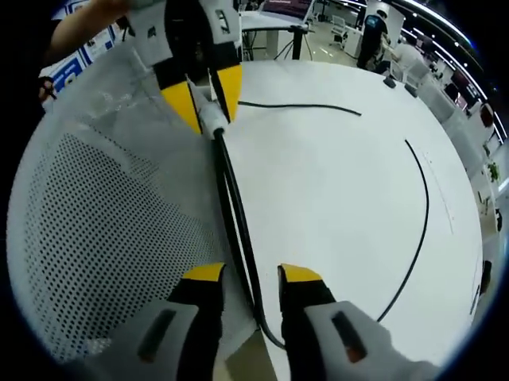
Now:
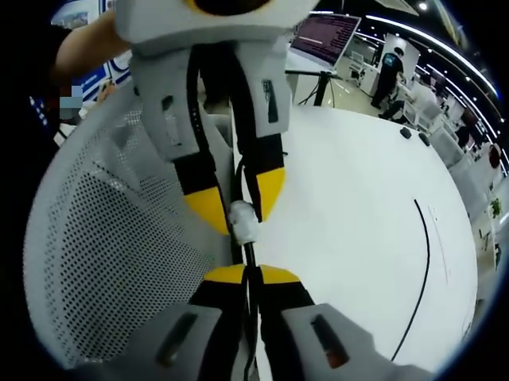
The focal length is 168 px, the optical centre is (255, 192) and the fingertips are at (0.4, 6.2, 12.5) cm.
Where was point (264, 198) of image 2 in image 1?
[227, 93]
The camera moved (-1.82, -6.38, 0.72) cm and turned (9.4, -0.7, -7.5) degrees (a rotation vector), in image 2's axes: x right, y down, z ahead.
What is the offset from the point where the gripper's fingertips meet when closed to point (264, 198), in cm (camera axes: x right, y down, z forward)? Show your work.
In image 1: (227, 93)
Lens distortion: too large to triangulate
Depth ≈ 11.0 cm
Right of the camera = (x − centre x) × depth / focal length = (264 − 255) × 11.0 / 168 = 0.6 cm
Down from the camera = (y − centre y) × depth / focal length = (198 − 192) × 11.0 / 168 = 0.4 cm
From the fingertips = (right, down, depth) − fingertips = (0.6, 0.4, 11.0) − (0.4, 6.2, 12.5) = (0.2, -5.8, -1.5) cm
Between the fingers? no
